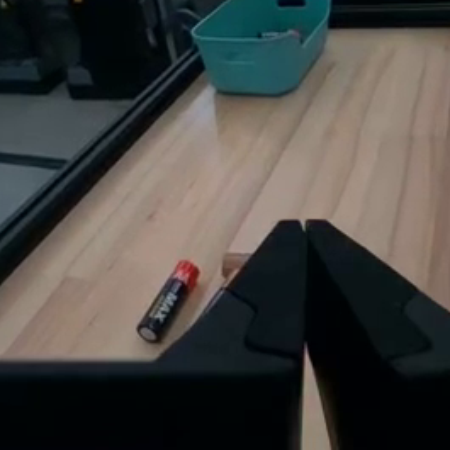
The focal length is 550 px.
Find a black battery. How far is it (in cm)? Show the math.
Pixel: (168, 301)
Edge pixels: (145, 340), (193, 264)
Size in pixels = sqrt((193 - 145)**2 + (340 - 264)**2) = 90 px
Real size ~ 4.9 cm
Distance from the camera = focal length * real size / size in pixels = 550 * 4.9 / 90 = 29.9 cm
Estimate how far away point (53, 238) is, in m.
0.37
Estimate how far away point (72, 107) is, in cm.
256.0
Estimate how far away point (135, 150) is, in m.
0.46
